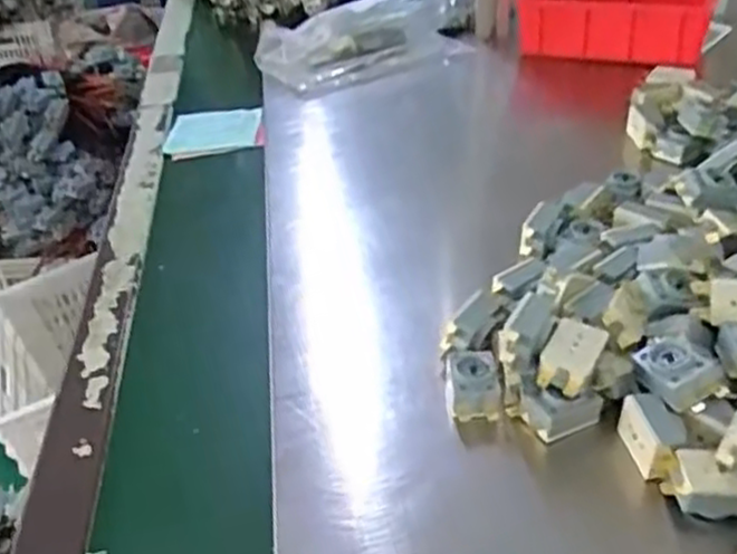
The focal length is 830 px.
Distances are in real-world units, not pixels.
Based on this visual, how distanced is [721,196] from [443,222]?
20.66 inches

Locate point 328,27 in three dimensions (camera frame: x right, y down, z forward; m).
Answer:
(-0.045, -0.282, 0.941)

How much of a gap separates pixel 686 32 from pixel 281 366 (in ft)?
1.987

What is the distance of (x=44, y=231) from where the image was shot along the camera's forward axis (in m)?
1.488

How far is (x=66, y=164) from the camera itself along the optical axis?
1.461 metres

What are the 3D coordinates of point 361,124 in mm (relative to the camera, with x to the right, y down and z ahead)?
(-9, -178, 971)

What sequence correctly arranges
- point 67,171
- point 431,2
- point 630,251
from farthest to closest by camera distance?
point 67,171 > point 431,2 > point 630,251

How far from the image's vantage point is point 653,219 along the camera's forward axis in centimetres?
60.0

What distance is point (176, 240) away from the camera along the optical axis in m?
0.677

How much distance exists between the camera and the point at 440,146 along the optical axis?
1.052 m

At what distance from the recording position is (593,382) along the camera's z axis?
0.460 meters

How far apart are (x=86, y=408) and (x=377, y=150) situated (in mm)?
576

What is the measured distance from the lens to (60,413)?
515 mm

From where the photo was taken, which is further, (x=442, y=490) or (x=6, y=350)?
(x=6, y=350)

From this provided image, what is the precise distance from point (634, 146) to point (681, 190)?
15.6cm

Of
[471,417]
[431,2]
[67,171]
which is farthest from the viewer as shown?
[67,171]

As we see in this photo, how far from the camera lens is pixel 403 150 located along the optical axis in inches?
40.65

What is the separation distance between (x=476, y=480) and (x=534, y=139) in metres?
0.654

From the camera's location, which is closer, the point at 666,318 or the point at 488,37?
the point at 666,318

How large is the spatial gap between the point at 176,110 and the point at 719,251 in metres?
0.586

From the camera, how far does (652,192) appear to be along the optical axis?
629 mm

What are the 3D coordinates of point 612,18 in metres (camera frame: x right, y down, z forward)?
(0.255, -0.271, 0.877)

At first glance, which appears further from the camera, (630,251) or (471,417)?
(630,251)
